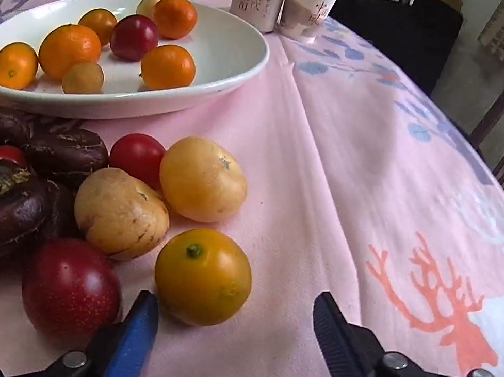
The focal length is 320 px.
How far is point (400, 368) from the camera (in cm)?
7.1
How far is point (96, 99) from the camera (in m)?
0.145
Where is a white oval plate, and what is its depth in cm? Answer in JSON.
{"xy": [230, 55], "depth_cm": 26.0}
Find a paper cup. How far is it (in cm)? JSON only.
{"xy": [309, 12], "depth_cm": 33.5}
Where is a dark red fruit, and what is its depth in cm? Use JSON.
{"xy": [71, 287], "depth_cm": 8.9}
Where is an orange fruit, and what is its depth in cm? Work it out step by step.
Location: (203, 277)
Opposite edges: (203, 227), (203, 326)
Size in the image = 326 − 227 = 99 px
Actual size ≈ 3.6 cm
Depth = focal length × actual size / size in the image = 320 × 3.6 / 99 = 11.6 cm
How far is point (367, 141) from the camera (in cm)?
23.5
